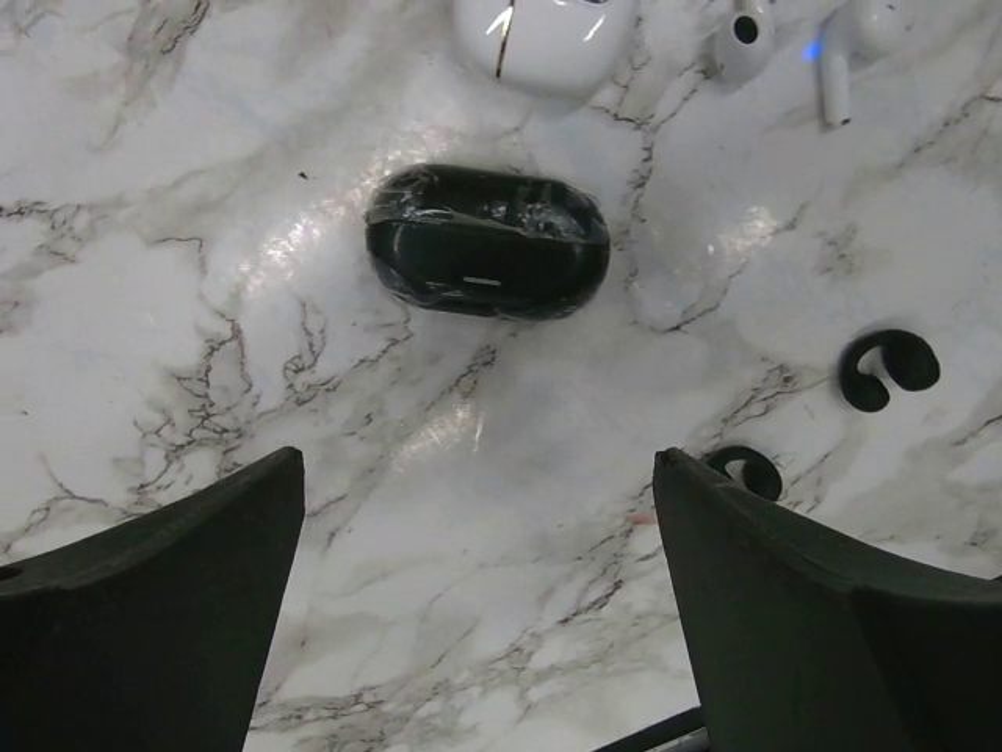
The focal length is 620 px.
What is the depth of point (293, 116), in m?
0.173
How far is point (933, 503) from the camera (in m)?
0.212
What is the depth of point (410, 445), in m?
0.209
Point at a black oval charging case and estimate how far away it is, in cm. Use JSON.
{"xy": [464, 242], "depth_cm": 15.9}
